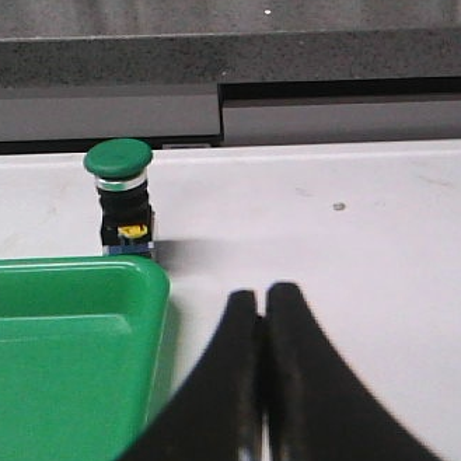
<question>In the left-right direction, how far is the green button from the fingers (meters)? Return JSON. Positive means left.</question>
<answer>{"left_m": 0.083}</answer>
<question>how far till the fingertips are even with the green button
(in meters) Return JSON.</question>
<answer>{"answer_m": 0.264}</answer>
